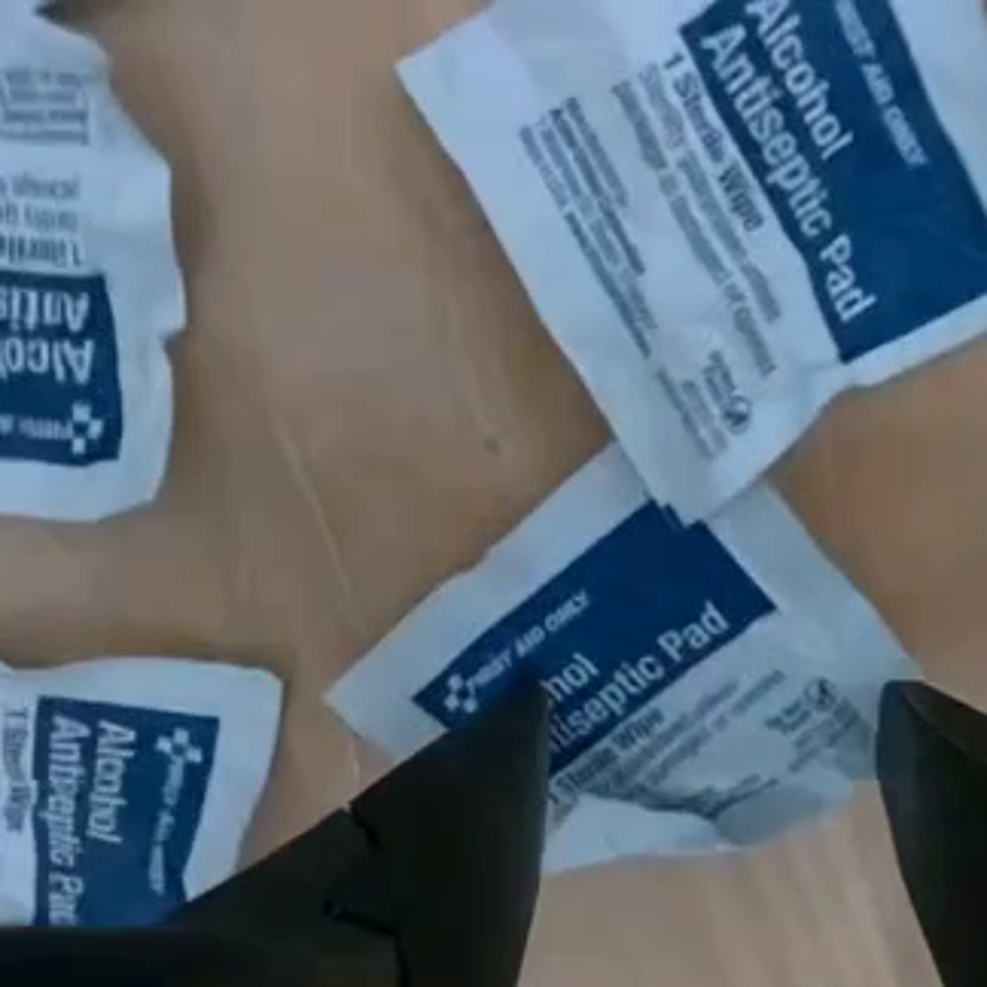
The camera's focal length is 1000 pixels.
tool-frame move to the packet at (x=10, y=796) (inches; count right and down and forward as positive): [-3.0, +0.3, -0.1]
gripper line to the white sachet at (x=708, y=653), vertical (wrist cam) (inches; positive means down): -0.3
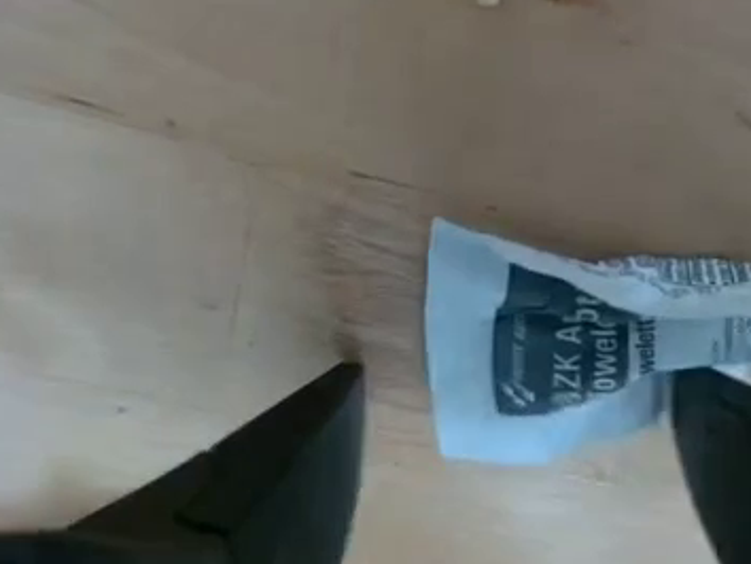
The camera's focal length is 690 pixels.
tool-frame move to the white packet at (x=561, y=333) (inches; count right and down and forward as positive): [+0.2, -0.6, -0.5]
